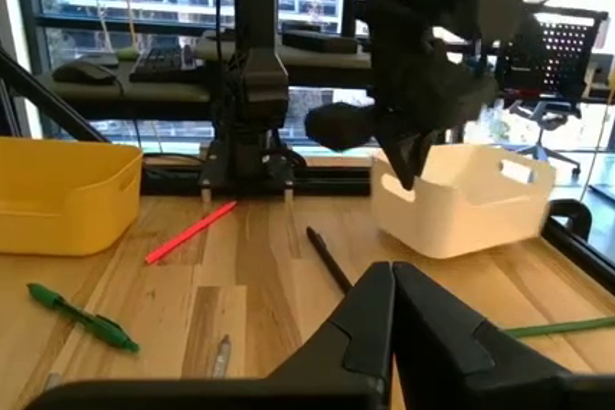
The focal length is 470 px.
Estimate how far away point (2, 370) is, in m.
0.313
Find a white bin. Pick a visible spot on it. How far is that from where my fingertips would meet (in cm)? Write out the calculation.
Where the fingertips would meet: at (396, 280), depth ≈ 10.9 cm
White bin: at (461, 199), depth ≈ 46.9 cm
Forward = object depth - fingertip depth = 46.9 - 10.9 = 36.0 cm
Right of the fingertips ≈ 10.0 cm
Down from the fingertips ≈ -2.0 cm
Total distance = √(forward² + right² + down²) = √(36.0² + 10.0² + (-2.0)²) = 37.4 cm
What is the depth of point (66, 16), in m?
3.090
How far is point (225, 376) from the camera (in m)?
0.325
